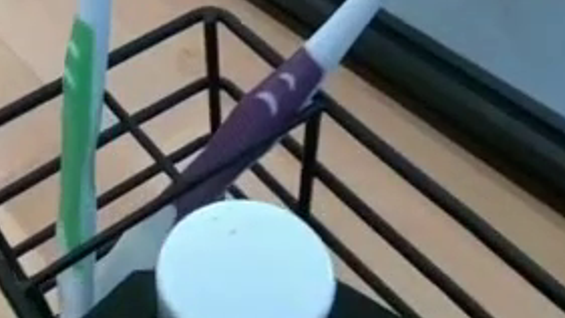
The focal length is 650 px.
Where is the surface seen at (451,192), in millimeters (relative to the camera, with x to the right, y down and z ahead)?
(58, 12, 244)

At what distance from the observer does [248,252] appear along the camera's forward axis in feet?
0.290

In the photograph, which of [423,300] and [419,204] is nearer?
[423,300]

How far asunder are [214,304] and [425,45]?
0.203 meters

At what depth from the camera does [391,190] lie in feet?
0.799

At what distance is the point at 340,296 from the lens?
9.4cm

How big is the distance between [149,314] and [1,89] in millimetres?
222

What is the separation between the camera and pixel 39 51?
0.287 metres

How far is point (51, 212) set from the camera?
23.4 cm

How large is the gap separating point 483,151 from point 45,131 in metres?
0.170

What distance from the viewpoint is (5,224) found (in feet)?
0.753

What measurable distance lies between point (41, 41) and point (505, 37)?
1381 mm

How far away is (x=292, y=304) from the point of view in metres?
0.084

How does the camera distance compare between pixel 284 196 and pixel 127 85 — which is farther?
pixel 127 85

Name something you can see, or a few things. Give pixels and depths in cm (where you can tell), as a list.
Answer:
- green-and-white toothbrush (77, 93)
- white cap (242, 292): 8.4 cm
- black wire basket (137, 119)

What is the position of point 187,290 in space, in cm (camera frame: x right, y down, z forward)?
(-1.2, 1.7, 8.3)

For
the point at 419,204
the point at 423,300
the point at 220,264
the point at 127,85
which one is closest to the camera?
the point at 220,264

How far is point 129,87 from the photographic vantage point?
0.274 metres
